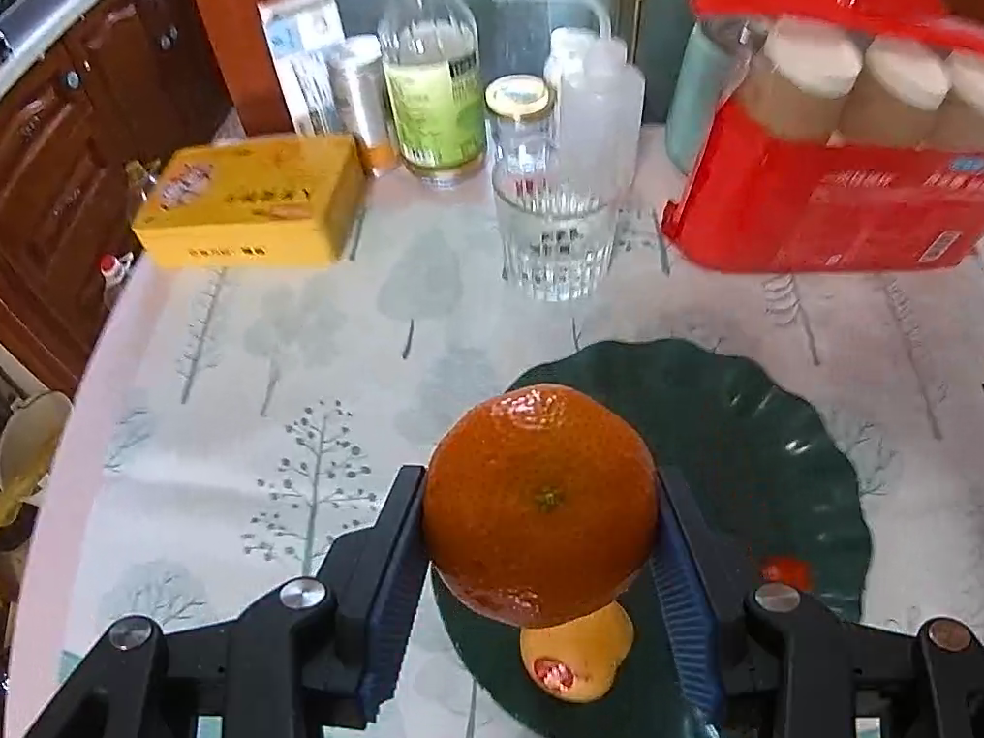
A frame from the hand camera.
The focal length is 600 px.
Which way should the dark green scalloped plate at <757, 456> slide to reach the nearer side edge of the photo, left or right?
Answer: right
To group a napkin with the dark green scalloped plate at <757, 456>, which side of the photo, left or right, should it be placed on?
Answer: right
